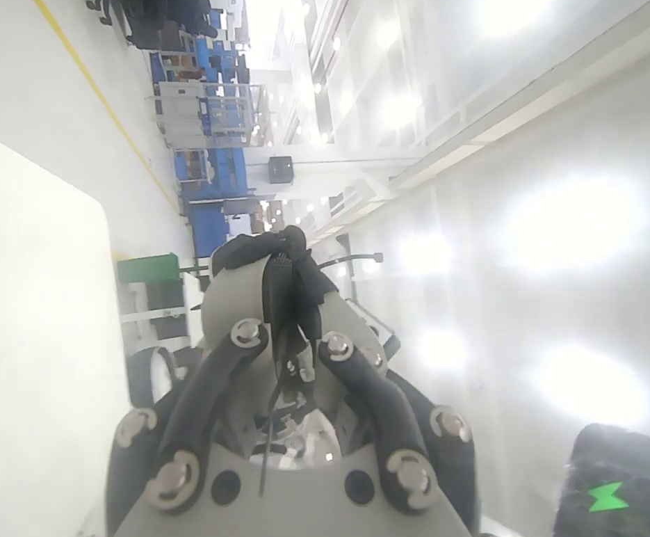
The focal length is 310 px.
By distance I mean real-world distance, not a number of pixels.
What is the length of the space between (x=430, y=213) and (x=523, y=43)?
2028 millimetres

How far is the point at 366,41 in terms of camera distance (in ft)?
17.186

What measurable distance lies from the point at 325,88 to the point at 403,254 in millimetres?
3966

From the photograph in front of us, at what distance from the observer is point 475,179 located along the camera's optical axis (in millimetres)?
3497

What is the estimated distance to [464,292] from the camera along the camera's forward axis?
3.796m

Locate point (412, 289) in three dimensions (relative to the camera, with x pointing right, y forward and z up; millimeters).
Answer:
(1333, 4956, -317)

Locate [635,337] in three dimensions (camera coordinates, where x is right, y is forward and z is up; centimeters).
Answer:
(202.1, 221.9, -44.8)

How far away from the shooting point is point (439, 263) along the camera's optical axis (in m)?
4.230

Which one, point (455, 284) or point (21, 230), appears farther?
point (455, 284)

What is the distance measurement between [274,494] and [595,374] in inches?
120.11

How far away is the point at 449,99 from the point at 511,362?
2.920 metres

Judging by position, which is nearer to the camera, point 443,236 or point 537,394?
point 537,394

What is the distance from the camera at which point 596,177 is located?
90.15 inches

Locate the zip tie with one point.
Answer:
[359, 259]

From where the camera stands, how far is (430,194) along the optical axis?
14.149 feet

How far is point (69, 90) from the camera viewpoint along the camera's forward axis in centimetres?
193.9

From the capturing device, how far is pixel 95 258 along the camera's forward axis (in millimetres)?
570

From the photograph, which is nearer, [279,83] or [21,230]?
[21,230]
